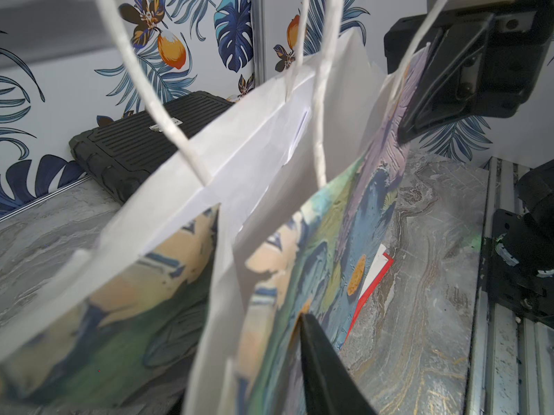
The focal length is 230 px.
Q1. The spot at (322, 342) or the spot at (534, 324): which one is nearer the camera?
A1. spot at (322, 342)

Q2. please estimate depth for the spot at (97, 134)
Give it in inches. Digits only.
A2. 18.9

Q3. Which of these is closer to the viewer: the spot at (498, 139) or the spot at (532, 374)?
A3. spot at (532, 374)

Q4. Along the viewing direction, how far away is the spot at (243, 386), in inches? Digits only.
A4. 2.6

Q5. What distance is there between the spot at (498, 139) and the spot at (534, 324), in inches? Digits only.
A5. 16.7

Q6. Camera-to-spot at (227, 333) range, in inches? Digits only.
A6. 2.9

